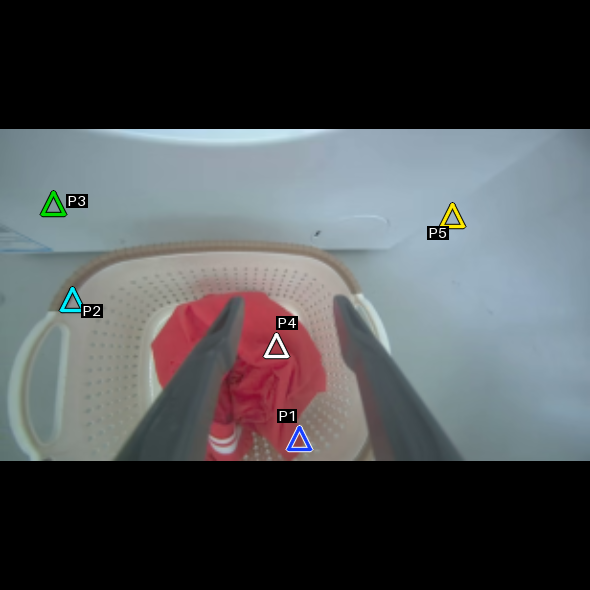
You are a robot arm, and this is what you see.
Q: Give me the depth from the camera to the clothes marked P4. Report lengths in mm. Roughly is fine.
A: I'd estimate 268 millimeters.
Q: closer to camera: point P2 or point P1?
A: Point P2 sits closer.
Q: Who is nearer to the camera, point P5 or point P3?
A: Point P3 is closer.
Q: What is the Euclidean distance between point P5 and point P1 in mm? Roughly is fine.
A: It comes to 568 millimeters.
